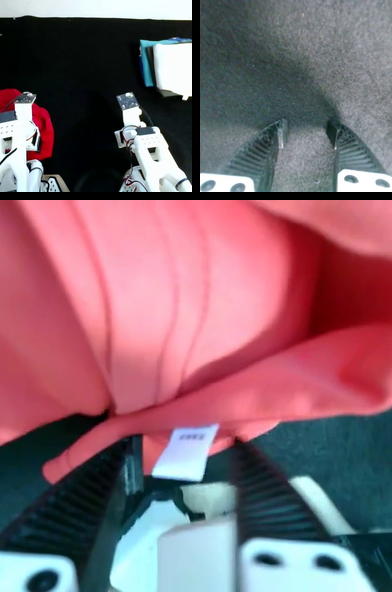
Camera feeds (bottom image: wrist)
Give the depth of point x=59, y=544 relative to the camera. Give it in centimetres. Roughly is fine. about 8 cm
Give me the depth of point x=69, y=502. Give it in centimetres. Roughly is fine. about 9 cm
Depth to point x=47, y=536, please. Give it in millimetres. about 80 mm
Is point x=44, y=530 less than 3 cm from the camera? no
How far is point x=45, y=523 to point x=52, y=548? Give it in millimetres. about 7 mm
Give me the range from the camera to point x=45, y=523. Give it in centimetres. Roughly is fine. about 8 cm
